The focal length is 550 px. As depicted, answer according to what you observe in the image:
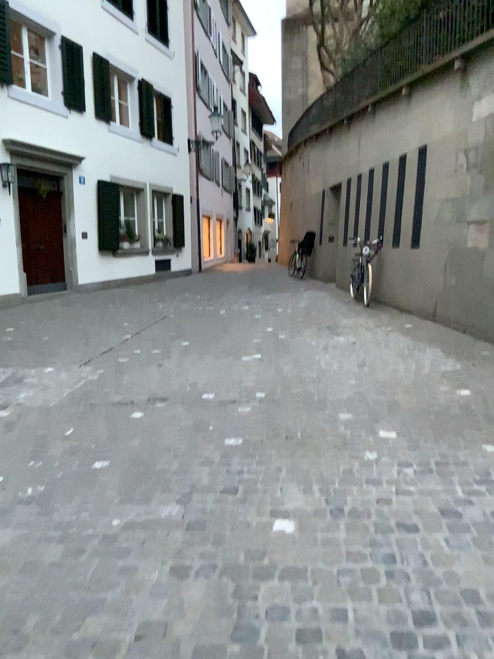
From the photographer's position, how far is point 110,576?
2.12 metres

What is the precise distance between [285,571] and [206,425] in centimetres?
182

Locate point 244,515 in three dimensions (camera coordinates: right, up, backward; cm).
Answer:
(-1, -90, -256)

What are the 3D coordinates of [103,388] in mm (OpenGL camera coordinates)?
(-1282, -595, -4902)

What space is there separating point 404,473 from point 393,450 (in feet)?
1.08

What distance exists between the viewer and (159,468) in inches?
123

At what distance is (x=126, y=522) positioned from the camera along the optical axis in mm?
2539

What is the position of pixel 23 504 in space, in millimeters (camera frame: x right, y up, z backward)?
(-1134, -928, -2785)

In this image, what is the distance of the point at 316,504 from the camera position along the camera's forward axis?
264 centimetres

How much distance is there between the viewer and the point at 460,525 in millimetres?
2418

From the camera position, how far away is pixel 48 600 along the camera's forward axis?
2004mm

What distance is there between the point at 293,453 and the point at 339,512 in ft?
2.48

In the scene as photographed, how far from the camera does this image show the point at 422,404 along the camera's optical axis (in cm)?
413

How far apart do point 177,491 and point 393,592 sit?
1235 mm

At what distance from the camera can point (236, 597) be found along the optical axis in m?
1.97

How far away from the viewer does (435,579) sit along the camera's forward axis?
2039 mm
